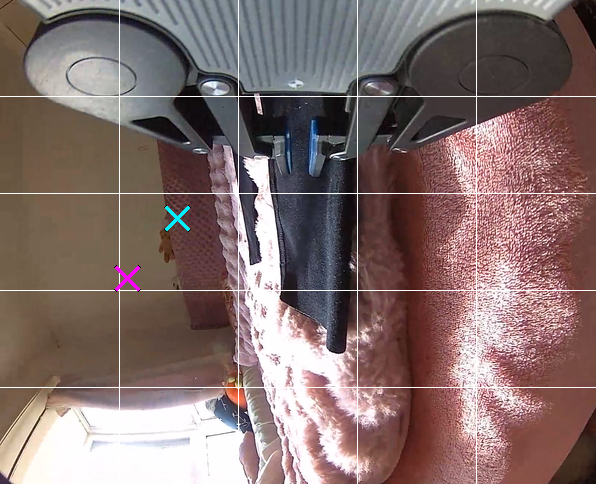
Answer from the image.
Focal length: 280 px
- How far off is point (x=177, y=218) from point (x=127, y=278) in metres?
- 0.8 metres.
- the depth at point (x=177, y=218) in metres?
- 2.1 metres.
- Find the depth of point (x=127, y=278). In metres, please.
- 2.2 metres.
